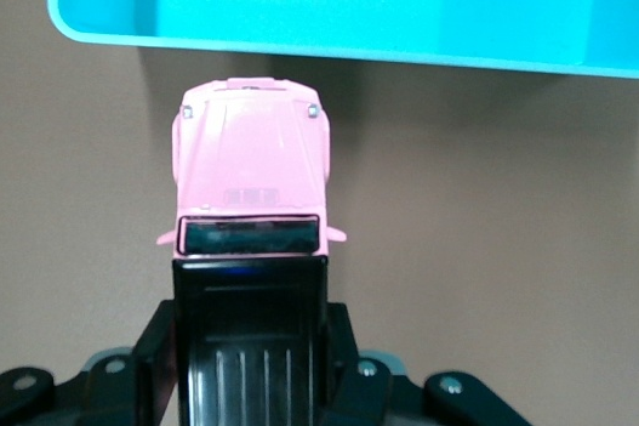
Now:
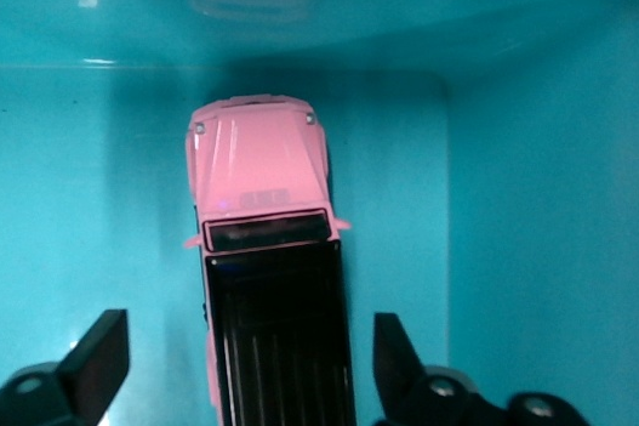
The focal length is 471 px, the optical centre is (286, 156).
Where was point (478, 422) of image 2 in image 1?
on the gripper
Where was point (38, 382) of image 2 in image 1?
on the gripper
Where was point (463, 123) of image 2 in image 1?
out of view
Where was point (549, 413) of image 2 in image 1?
on the gripper
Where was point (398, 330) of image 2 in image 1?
on the gripper
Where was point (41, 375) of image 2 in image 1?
on the gripper
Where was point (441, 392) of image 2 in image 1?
on the gripper
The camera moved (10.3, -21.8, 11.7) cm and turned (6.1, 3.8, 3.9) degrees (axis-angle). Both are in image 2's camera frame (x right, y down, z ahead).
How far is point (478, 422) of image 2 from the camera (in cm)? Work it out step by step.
Match in image 1: it moves with the camera, so can't triangulate
Depth by eye ≈ 10.1 cm
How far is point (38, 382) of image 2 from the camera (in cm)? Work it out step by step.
Match in image 1: it moves with the camera, so can't triangulate
Depth by eye ≈ 11.0 cm
